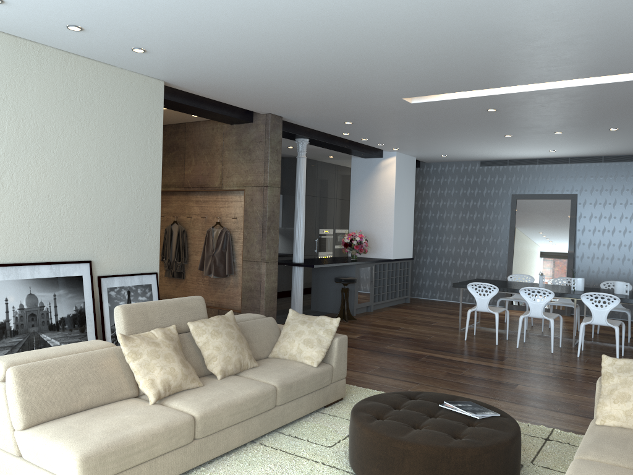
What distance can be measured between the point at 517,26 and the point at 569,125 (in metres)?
3.99

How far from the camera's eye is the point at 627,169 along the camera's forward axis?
32.6ft

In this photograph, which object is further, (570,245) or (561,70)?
(570,245)

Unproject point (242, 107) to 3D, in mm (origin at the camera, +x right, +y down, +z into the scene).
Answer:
(-947, -1647, 6973)

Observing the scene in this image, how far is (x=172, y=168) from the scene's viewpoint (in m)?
8.28

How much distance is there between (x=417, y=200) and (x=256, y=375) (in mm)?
8697

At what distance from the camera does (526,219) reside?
10832 mm

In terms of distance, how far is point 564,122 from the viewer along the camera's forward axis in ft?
23.8

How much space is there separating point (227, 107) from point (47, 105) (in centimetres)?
261

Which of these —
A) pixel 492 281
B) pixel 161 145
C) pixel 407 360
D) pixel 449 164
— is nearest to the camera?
pixel 161 145

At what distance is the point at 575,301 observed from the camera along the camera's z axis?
24.3 ft

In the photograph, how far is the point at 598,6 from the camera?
3527 mm

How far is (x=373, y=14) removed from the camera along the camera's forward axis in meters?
3.78

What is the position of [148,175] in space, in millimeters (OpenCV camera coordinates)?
(-1732, -639, 5635)

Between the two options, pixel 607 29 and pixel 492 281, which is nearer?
pixel 607 29

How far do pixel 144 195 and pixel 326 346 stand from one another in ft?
8.20

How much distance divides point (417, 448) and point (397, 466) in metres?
0.16

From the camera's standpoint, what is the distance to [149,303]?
3905 mm

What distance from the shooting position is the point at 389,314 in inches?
383

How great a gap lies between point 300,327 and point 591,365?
3860 millimetres

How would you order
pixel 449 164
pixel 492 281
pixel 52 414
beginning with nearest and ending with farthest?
pixel 52 414 → pixel 492 281 → pixel 449 164

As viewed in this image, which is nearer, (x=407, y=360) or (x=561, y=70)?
(x=561, y=70)

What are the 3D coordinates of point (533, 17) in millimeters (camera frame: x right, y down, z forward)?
(1475, -1501, 3733)
